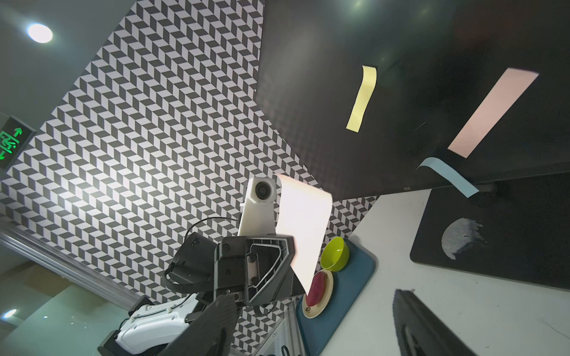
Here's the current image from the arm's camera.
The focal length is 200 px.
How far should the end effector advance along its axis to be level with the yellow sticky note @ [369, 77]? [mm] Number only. 199
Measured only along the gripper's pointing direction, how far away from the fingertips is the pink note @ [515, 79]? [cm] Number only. 10.6
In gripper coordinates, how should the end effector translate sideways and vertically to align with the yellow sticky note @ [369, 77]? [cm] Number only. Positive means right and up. 8.0, 9.0
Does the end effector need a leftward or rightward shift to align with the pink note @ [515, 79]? right
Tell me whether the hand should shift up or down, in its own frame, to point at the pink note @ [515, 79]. up
